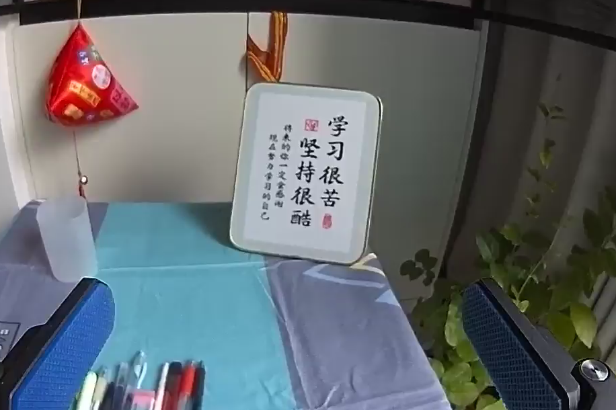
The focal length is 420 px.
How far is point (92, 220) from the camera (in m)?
0.621
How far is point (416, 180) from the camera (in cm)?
97.4
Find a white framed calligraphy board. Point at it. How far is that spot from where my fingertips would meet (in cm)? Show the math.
Where the fingertips would meet: pixel (292, 274), depth ≈ 12.9 cm
White framed calligraphy board: pixel (309, 142), depth ≈ 56.7 cm
Forward = object depth − fingertip depth = 56.7 − 12.9 = 43.8 cm
Right of the fingertips ≈ 2.7 cm
Down from the fingertips ≈ -6.2 cm
Total distance = √(forward² + right² + down²) = √(43.8² + 2.7² + (-6.2)²) = 44.3 cm
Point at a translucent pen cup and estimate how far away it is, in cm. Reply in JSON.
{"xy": [62, 218], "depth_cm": 48.8}
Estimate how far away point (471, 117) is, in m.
0.922
